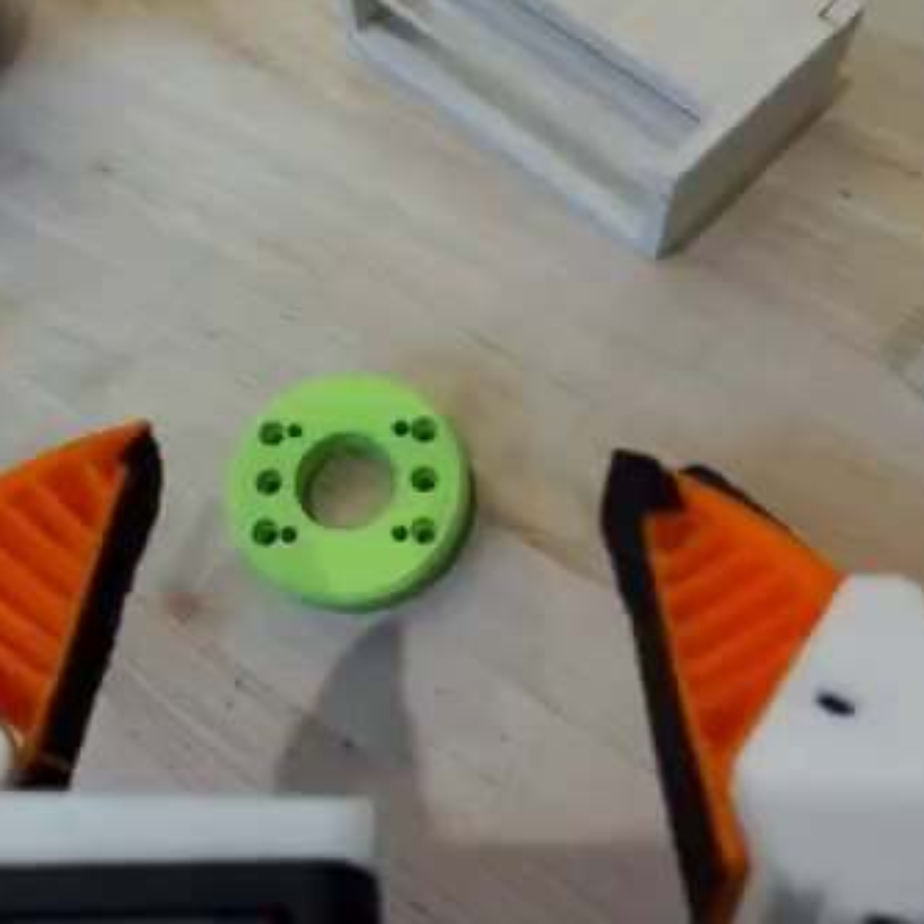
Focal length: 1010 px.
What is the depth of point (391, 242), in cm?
42.7
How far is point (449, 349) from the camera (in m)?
0.404
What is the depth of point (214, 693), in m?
0.364
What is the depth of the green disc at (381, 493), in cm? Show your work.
True size ~ 8.9 cm
Edge pixels: (228, 493), (471, 493)
Apparent size = 471 - 228 = 243 px
Depth = focal length * true size / apparent size = 1010 * 8.9 / 243 = 37.0 cm
